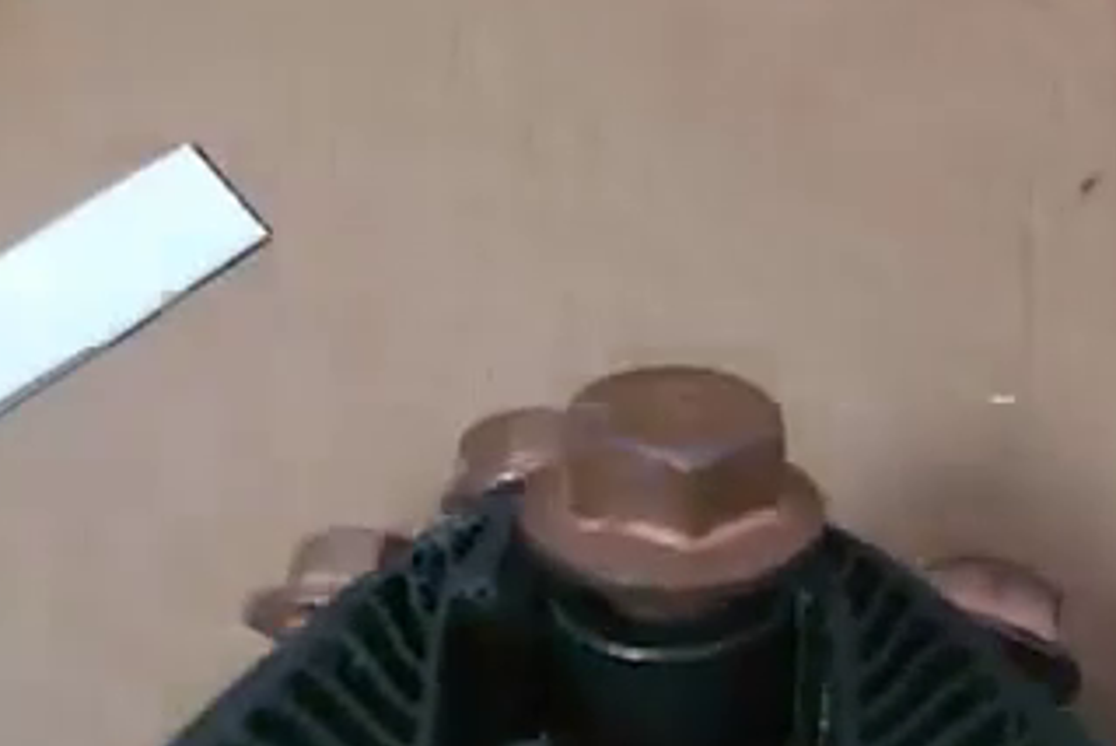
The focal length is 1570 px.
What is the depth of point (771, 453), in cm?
11.5
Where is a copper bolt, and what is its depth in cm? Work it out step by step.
Location: (676, 502)
Opposite edges: (540, 548), (780, 433)
Apparent size = sqrt((780 - 540)^2 + (548 - 433)^2) = 266 px
True size: about 1.9 cm
Distance = focal length * true size / apparent size = 1570 * 1.9 / 266 = 11.2 cm
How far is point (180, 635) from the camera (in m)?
0.171
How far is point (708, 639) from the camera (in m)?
0.115
